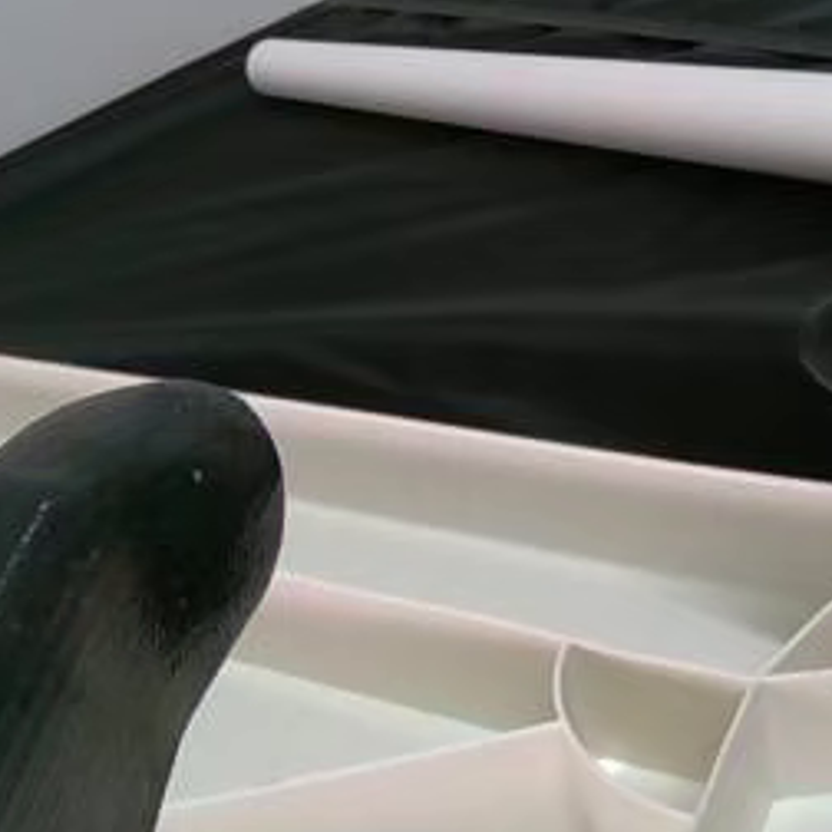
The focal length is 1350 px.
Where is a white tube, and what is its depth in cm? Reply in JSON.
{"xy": [774, 120], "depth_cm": 43.3}
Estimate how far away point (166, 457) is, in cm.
8.6
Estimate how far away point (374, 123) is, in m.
0.53
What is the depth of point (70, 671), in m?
0.07
